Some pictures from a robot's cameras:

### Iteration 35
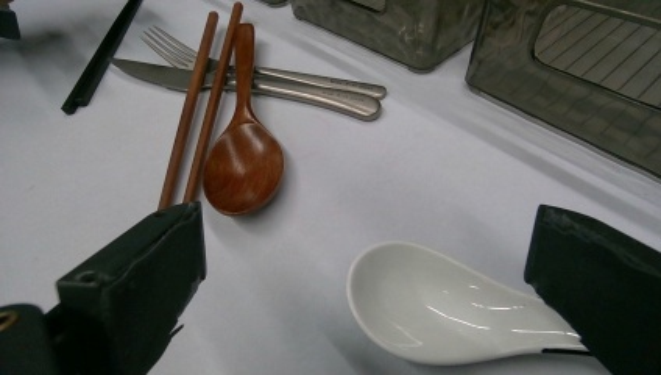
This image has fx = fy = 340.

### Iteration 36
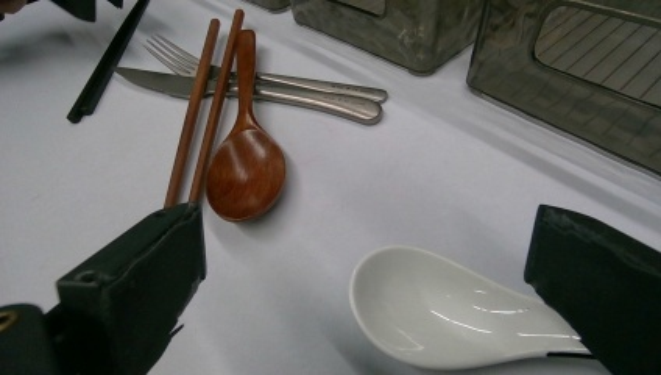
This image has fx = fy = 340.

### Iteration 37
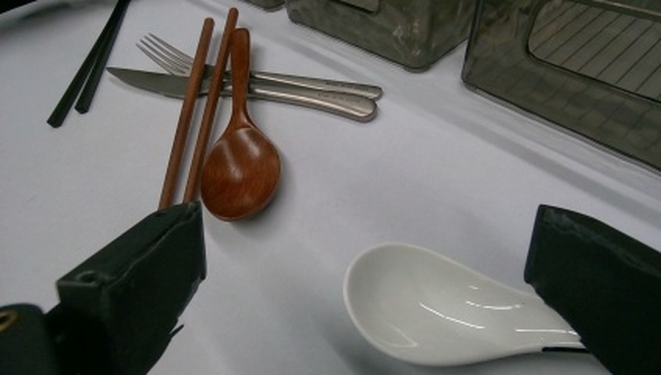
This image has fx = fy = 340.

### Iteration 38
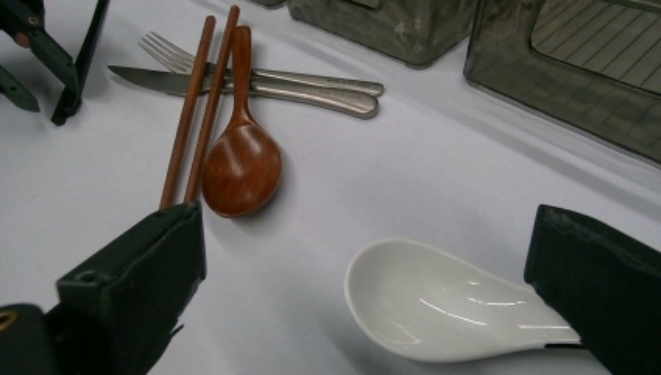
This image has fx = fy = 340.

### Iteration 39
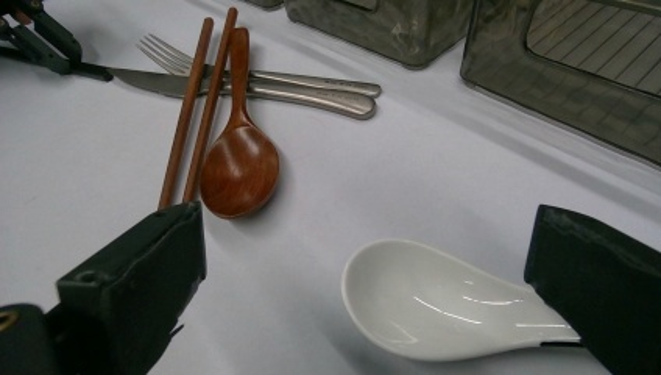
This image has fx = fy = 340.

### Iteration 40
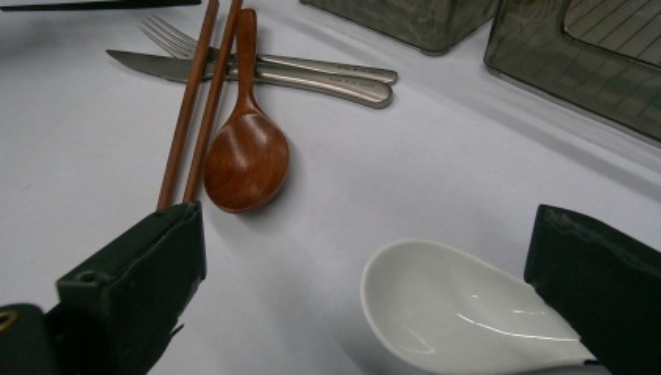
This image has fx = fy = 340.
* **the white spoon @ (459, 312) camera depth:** 112 mm
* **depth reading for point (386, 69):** 205 mm
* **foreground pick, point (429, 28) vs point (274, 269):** point (274, 269)
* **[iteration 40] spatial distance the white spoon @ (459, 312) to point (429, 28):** 163 mm
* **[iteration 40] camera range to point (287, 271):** 137 mm
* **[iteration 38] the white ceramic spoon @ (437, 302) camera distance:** 123 mm
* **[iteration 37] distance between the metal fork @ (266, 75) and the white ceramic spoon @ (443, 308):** 191 mm
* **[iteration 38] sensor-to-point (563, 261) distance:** 73 mm
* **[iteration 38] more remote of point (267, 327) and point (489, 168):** point (489, 168)
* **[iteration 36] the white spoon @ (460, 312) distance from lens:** 124 mm
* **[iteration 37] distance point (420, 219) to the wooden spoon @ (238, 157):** 96 mm
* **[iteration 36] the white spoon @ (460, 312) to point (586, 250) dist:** 65 mm
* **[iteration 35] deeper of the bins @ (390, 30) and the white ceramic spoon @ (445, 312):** the bins
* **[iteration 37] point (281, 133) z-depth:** 207 mm
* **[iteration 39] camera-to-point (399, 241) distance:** 131 mm
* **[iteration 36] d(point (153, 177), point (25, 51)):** 284 mm
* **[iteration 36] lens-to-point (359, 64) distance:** 246 mm
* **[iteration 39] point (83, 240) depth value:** 177 mm
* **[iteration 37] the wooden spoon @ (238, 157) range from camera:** 177 mm
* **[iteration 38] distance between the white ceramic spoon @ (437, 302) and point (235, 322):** 80 mm
